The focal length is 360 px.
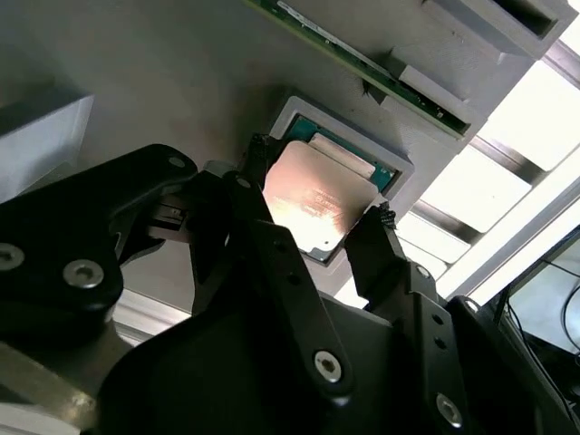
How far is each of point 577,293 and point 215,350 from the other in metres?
1.45

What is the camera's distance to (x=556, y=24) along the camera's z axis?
0.346ft

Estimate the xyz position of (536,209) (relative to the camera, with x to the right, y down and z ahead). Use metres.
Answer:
(0.121, -0.003, 0.175)

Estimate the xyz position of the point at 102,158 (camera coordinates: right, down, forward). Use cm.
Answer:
(-8.0, -2.5, 15.5)

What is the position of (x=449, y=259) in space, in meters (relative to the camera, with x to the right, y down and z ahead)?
(0.085, 0.023, 0.191)

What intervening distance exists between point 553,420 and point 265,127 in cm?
12.6

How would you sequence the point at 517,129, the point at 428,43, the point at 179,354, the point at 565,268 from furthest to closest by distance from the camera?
1. the point at 565,268
2. the point at 517,129
3. the point at 428,43
4. the point at 179,354

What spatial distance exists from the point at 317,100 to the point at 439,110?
45 millimetres

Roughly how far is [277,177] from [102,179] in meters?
0.07

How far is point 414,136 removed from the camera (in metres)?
0.15

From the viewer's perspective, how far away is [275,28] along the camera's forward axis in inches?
5.04

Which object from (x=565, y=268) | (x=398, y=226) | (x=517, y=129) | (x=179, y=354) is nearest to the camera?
(x=179, y=354)

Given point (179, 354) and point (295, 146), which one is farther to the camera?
point (295, 146)

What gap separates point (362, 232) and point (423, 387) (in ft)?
0.28

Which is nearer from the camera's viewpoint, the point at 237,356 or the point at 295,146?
the point at 237,356

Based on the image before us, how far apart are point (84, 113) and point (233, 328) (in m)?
0.12

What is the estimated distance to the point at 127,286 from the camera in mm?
195

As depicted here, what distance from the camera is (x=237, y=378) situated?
6.2 centimetres

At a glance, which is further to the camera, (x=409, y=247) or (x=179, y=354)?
(x=409, y=247)

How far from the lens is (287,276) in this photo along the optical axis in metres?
0.08

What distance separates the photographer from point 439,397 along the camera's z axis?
0.07 meters

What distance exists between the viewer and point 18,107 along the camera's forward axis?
117 millimetres

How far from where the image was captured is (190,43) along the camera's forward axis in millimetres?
131
